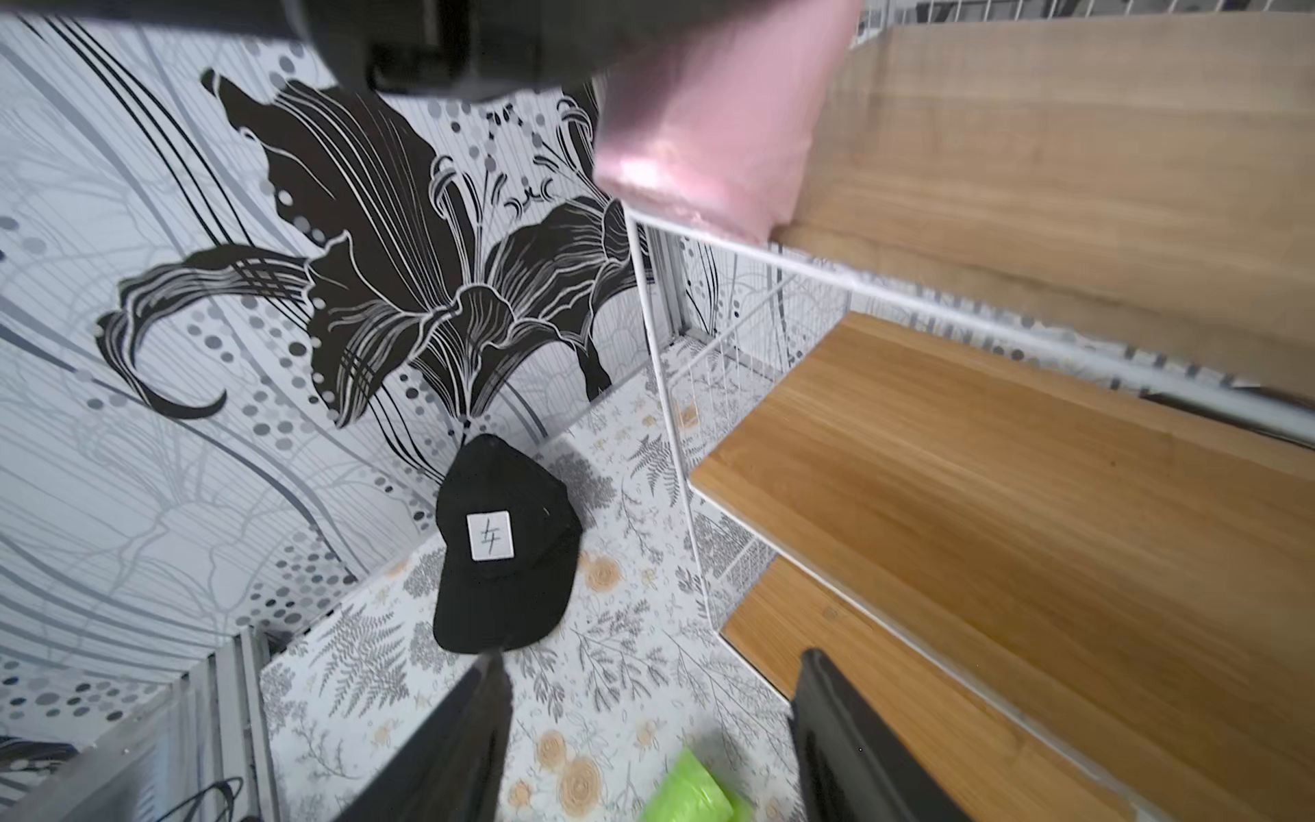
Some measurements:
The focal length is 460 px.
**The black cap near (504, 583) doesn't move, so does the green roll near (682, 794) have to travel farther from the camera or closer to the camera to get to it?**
Farther.

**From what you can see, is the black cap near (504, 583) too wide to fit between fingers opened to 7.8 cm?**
Yes.

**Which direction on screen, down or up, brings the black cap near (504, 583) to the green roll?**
Down.

